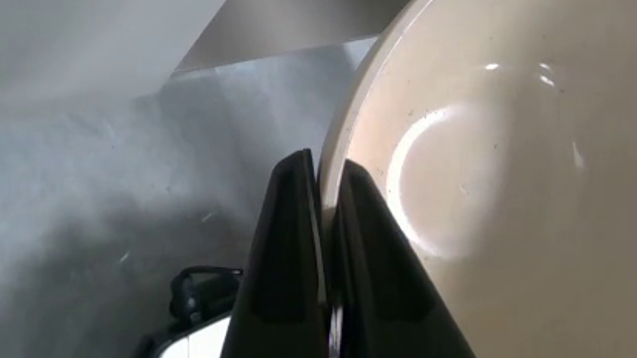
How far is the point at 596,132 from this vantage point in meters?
0.161

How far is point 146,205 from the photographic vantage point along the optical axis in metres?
0.671

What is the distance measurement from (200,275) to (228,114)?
0.280 m

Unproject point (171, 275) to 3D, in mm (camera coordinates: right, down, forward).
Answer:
(-208, 136, 687)

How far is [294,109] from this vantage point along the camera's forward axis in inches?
30.64

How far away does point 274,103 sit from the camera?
0.762 meters

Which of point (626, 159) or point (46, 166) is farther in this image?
point (46, 166)

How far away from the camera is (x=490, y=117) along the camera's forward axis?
0.519 ft

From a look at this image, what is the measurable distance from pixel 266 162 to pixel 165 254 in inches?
7.98

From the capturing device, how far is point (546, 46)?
14.8cm

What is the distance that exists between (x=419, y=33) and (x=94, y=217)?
610mm

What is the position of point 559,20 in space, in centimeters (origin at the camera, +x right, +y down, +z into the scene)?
(6.5, -4.3, 14.2)

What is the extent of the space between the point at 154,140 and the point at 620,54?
2.018ft

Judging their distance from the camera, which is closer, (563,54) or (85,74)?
(563,54)

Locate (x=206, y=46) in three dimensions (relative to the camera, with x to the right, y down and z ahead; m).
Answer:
(-0.134, -0.157, 0.590)

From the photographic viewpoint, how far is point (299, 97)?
2.567ft

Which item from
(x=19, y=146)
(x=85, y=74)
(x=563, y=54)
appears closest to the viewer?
(x=563, y=54)

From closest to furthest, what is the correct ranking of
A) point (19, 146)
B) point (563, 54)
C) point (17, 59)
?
point (563, 54), point (17, 59), point (19, 146)

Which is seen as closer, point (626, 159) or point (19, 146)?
point (626, 159)

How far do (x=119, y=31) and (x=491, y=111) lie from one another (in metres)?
0.284

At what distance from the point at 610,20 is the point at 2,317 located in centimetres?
67.7

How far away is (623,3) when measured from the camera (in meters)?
0.137

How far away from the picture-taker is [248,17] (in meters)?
0.621
